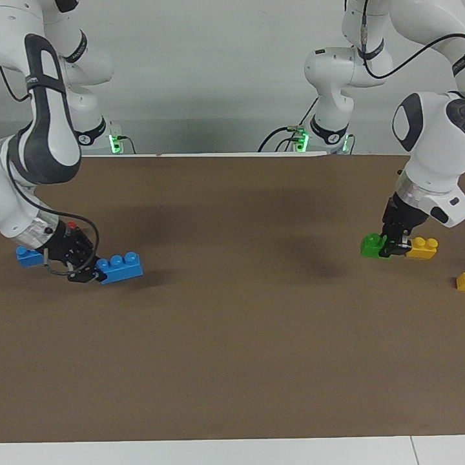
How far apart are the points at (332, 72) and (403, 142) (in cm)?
51.9
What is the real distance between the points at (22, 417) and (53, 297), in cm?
26.6
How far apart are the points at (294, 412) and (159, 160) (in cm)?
79.6
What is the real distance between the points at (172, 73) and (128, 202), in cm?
82.4
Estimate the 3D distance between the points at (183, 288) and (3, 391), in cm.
43.8
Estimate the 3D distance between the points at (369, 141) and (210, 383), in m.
1.668
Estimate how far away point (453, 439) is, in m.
0.789
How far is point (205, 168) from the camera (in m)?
1.211
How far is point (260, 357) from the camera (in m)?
0.880
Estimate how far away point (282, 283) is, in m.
0.990
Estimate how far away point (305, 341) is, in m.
0.903
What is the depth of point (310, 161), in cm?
124.4
